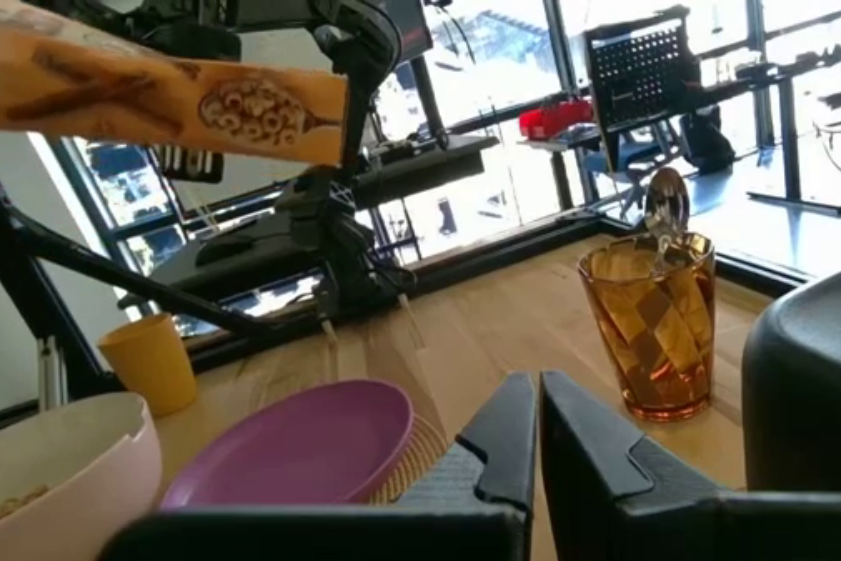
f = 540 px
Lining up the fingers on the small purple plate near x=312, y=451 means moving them fifteen centimetres left and twenty-two centimetres down.
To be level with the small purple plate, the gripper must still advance twenty-eight centimetres.
